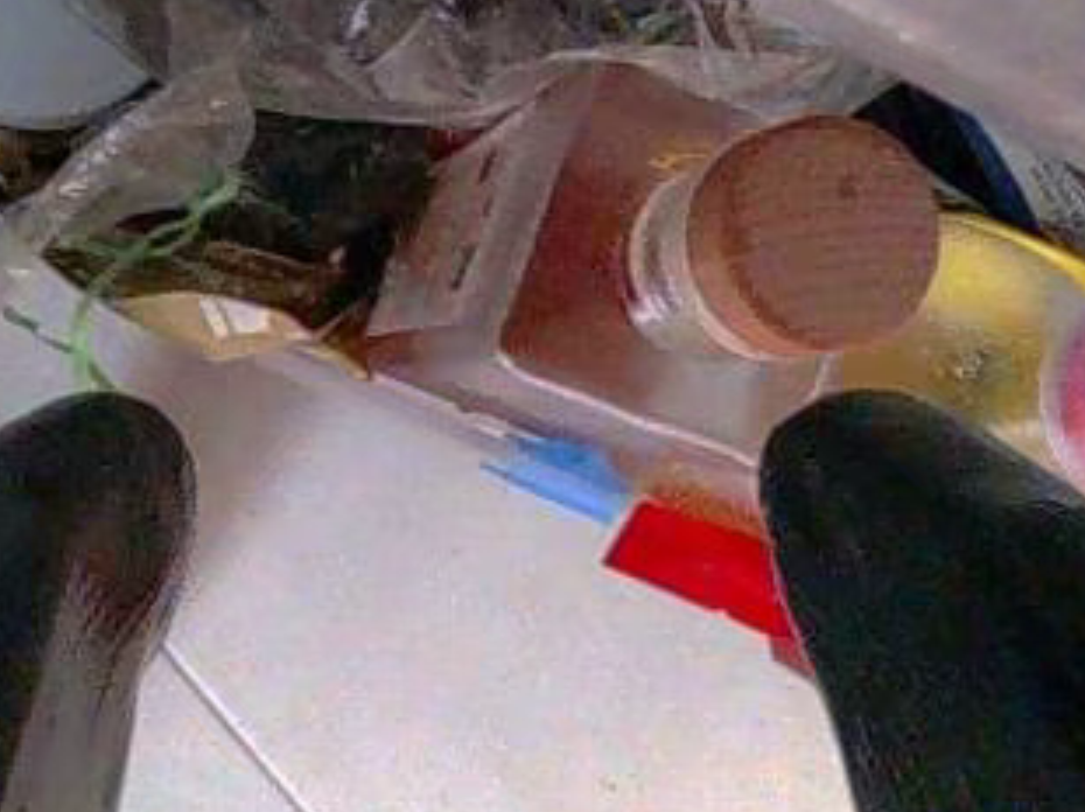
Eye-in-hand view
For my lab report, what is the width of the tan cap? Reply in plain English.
It's about 3.3 cm across.
